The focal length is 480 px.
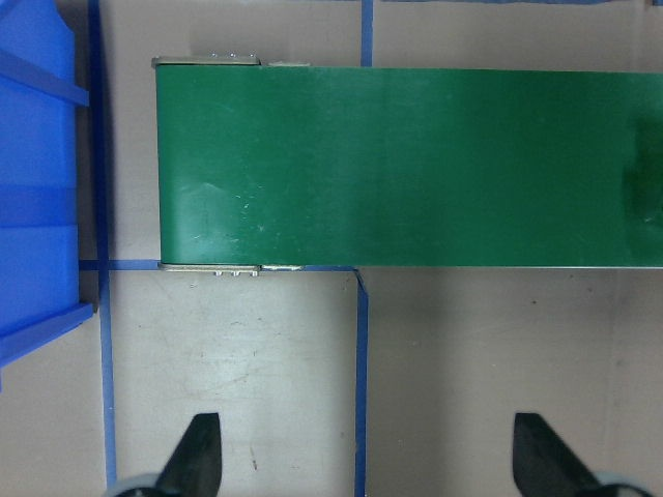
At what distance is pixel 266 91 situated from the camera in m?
0.361

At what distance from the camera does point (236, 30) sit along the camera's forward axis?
423mm

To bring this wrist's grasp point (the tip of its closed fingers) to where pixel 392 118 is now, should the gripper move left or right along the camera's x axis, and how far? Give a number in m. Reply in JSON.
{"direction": "right", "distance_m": 0.031}

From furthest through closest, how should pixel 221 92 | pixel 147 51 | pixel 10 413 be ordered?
pixel 10 413, pixel 147 51, pixel 221 92

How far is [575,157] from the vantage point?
1.209 ft

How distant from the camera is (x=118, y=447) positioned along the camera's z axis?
18.13 inches

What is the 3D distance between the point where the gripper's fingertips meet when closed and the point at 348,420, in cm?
31.9

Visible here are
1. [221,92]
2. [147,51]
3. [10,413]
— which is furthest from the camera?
[10,413]

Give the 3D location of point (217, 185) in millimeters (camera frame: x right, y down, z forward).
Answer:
(-90, -50, 368)

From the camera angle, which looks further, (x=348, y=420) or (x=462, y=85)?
(x=348, y=420)

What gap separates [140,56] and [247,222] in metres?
0.190

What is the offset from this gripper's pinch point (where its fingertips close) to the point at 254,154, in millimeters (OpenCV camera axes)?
(-73, -130, 206)

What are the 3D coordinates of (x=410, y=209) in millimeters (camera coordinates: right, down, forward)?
(59, -32, 372)

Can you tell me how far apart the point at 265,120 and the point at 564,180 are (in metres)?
0.233

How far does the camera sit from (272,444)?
0.462m

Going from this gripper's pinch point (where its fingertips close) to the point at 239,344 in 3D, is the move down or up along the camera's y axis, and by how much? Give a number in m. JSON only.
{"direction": "down", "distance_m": 0.031}

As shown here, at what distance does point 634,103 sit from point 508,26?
0.424ft

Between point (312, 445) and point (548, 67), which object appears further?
point (312, 445)

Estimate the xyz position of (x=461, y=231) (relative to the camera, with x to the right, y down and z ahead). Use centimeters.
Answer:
(9.9, -1.5, 37.3)

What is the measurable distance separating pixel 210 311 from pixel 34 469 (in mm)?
234

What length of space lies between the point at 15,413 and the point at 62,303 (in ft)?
0.454

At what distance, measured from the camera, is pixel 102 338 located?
45.0 centimetres

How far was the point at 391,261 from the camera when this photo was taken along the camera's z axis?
374mm

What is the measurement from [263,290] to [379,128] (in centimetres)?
18.3

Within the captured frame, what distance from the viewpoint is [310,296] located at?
448 millimetres

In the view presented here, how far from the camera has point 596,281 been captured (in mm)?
451

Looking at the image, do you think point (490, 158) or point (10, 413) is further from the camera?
point (10, 413)
